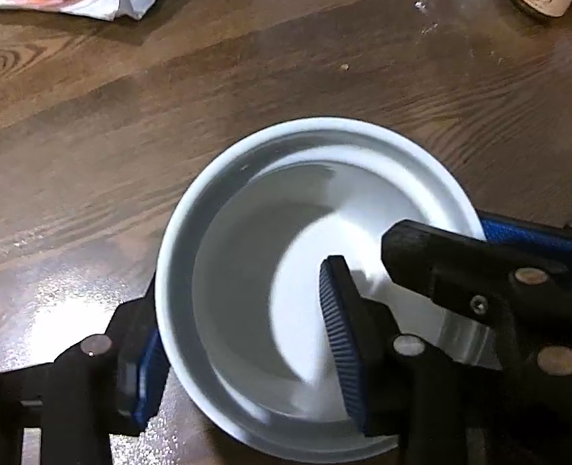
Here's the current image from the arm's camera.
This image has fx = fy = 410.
Q: distance between the spot at (460,57) and the white bowl at (259,262)? No need to be exact.
Answer:
~198 mm.
Give me the depth of the spot at (376,167). No need to be exact.
Answer:
~112 mm.
What's the depth to the white bowl at (259,262)? No need to be exact.
Answer:
~132 mm.
Which is closer to the camera if you compare the spot at (311,419) and the spot at (294,210)?
Answer:
The spot at (311,419).
Measure how far the spot at (376,167) and the spot at (285,339) are from each other. No need to be exact.
Answer:
~59 mm.
Estimate how far from the lens the spot at (295,34) is. No need to be exact.
Answer:
~225 mm.
does the spot at (246,96) sit further than 100 mm away from the lens
True or false?
Answer:
True.
